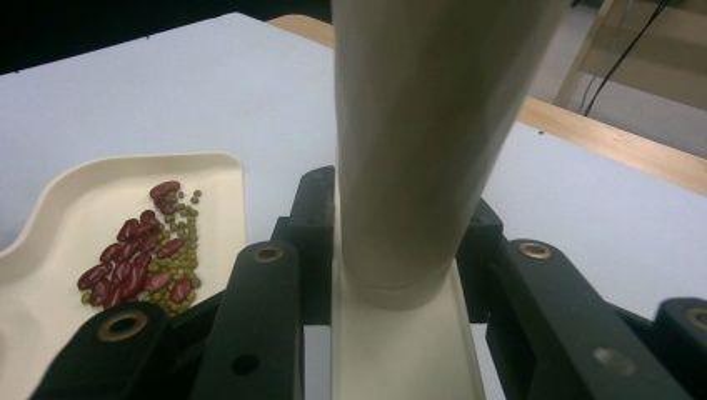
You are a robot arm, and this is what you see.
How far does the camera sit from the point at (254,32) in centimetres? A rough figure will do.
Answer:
approximately 43 centimetres
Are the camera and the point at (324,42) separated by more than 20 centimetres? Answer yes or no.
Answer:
yes
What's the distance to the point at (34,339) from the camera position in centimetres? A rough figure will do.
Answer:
approximately 16 centimetres
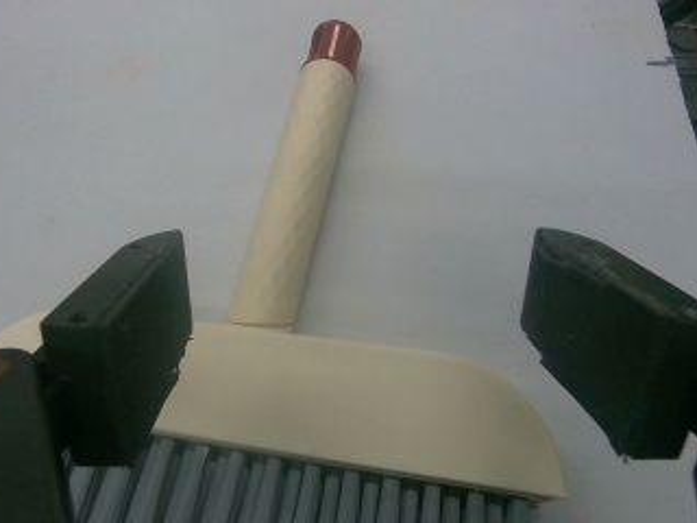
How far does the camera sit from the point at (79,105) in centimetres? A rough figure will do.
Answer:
approximately 22 centimetres
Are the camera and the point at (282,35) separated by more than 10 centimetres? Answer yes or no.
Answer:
yes
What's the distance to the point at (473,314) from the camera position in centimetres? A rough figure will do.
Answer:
approximately 15 centimetres
